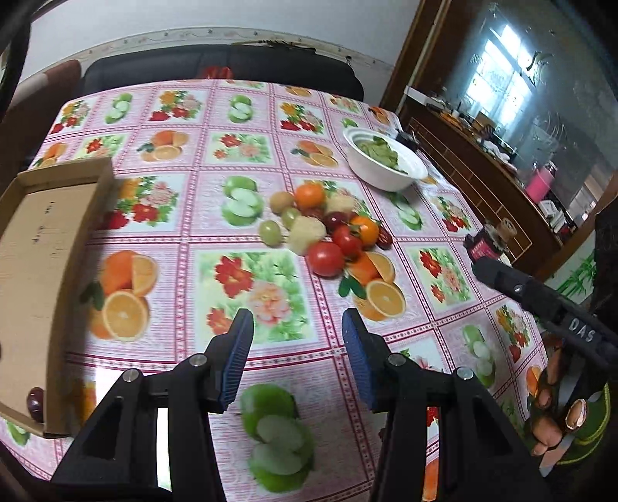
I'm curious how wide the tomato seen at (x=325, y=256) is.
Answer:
I'd put it at 3.6 centimeters.
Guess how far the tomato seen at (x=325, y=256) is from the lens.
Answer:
Roughly 21.5 centimeters from the viewpoint.
